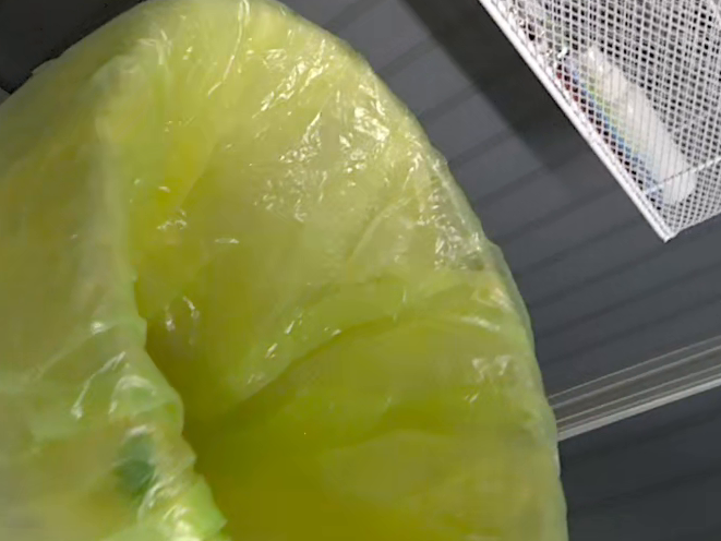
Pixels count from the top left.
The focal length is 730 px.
[request] Less than 160cm from the camera: is that where point (619, 262) is?
[reply] Yes
[request] I want to know how far point (441, 98) is from point (50, 178). [centimeters] Answer in a sentence.
[reply] The straight-line distance between point (441, 98) and point (50, 178) is 41.8cm.
[request] Depth of point (483, 41) from the viewer? [centimeters] Answer in a sentence.
[reply] Seen from the camera, point (483, 41) lies at a depth of 53.5cm.
[request] Say which is more distant from the camera: point (285, 100) or point (4, 506). Answer in a sentence.
[reply] Looking at point (285, 100) and point (4, 506), the one further back is point (285, 100).
[request] Depth estimate for point (441, 98), please. [centimeters] Answer in a sentence.
[reply] In this image, the depth of point (441, 98) is roughly 57.7cm.
[request] Assess if point (611, 480) is at a larger distance from the camera than point (50, 178).
[reply] Yes
[request] What is the distance between point (619, 262) and point (611, 480), measured point to point? [centimeters] Tell me briefly.
[reply] Straight-line distance, point (619, 262) to point (611, 480): 28.5cm.
